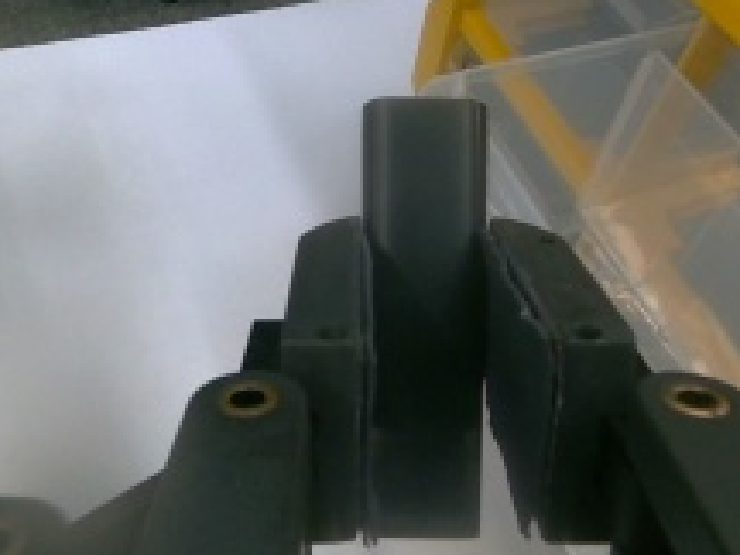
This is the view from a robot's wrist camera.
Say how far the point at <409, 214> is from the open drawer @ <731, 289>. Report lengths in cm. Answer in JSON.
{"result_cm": 18.3}

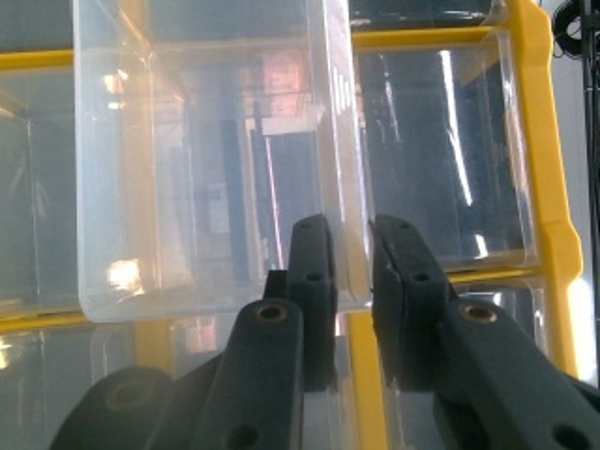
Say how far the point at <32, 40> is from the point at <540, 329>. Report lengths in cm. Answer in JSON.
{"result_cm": 27.5}

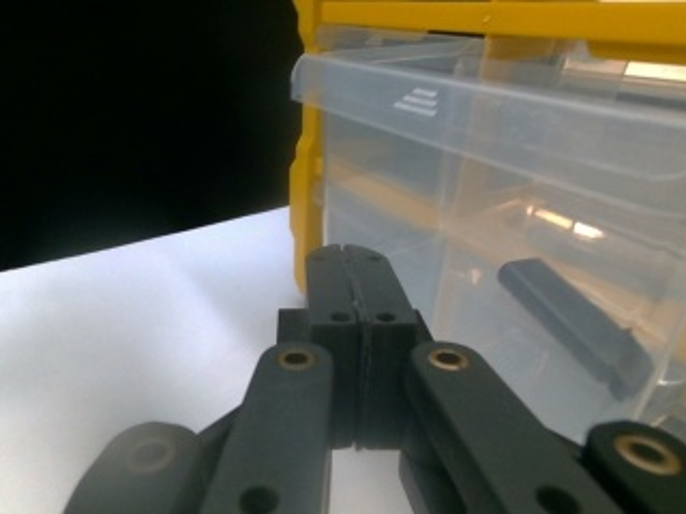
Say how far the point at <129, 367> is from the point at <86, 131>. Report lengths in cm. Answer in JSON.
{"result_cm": 60.8}

